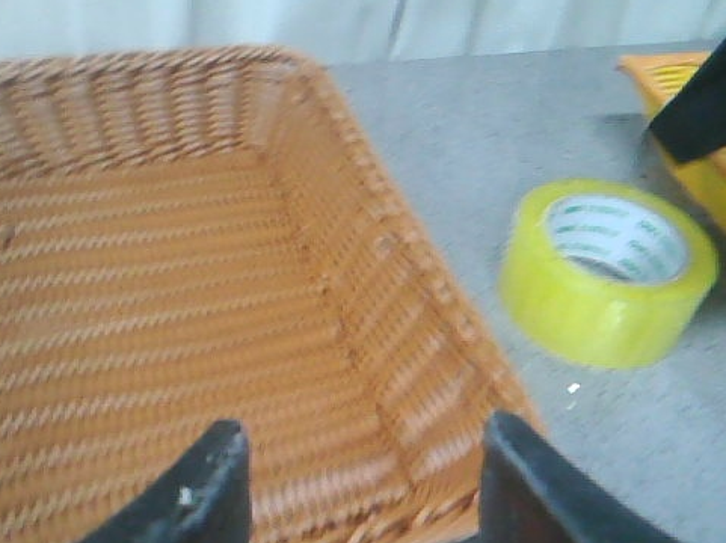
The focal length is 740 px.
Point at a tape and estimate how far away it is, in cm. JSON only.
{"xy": [630, 269], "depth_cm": 45.9}
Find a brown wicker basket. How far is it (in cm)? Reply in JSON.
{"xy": [150, 246], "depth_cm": 40.5}
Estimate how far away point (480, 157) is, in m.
0.546
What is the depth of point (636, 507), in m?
0.344
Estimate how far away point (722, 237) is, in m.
0.504
